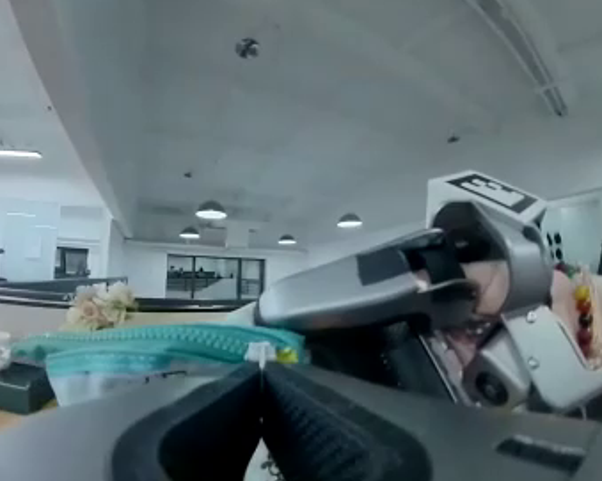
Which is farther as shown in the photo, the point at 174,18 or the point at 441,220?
the point at 174,18

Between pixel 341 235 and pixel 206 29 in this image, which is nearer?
pixel 206 29

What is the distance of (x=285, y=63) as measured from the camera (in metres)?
2.779

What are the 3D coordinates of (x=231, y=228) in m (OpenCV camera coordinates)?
(-1.700, -0.307, 6.431)

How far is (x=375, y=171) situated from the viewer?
18.206 feet

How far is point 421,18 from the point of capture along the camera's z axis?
221.5cm

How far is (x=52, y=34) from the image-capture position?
0.707 meters

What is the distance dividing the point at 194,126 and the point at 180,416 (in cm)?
437.1

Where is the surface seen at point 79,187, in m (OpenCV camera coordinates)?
(-4.042, -0.984, 3.849)

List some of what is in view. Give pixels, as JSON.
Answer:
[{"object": "pouch", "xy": [141, 350]}]

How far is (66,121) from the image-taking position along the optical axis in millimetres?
1372

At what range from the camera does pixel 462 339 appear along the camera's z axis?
0.138m

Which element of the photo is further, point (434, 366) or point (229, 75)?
point (229, 75)

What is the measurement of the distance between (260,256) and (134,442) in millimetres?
6967

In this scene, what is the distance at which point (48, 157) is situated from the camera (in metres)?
3.339

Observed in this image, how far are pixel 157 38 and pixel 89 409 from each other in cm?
334.5

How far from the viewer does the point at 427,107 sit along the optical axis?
364.4 cm

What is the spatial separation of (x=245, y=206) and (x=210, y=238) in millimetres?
1181
